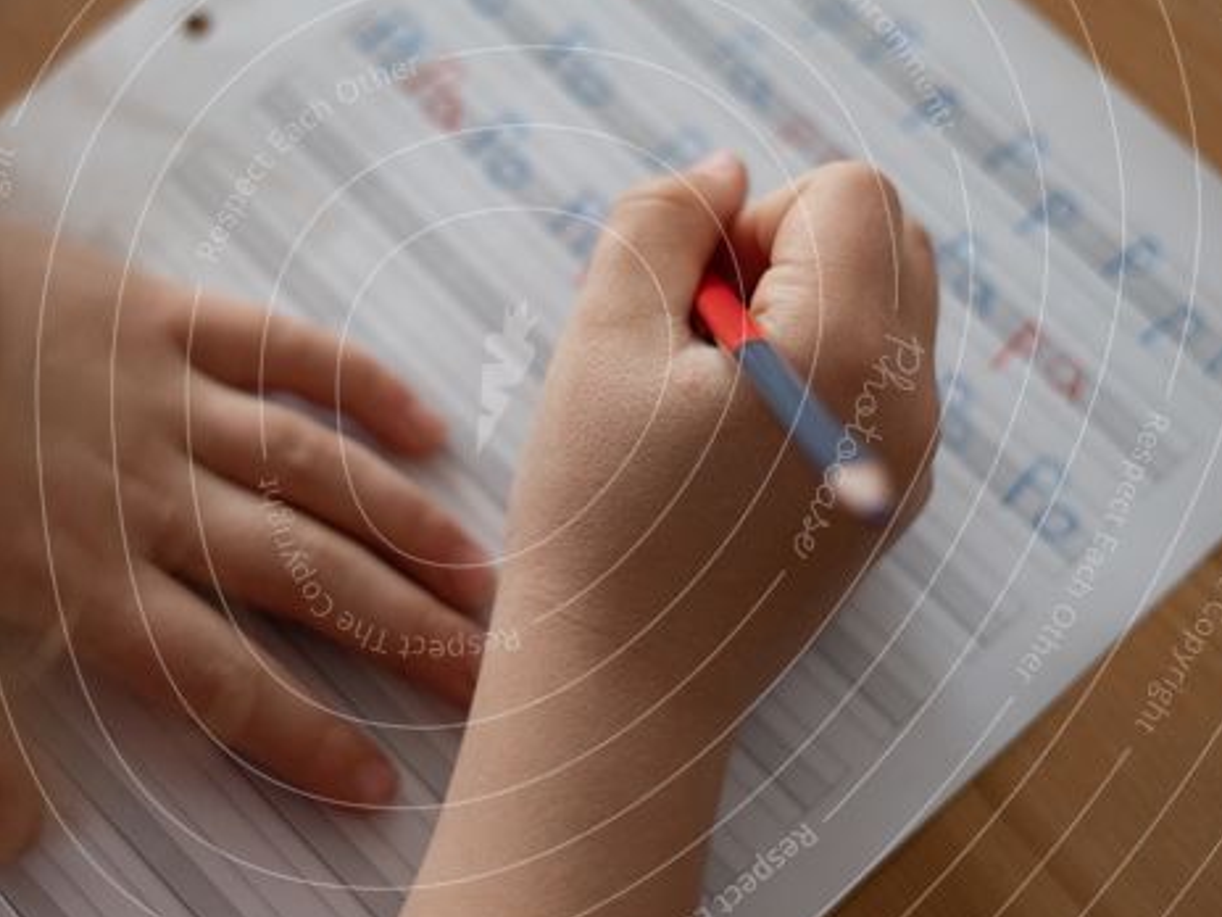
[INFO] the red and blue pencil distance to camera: 32.9 cm.
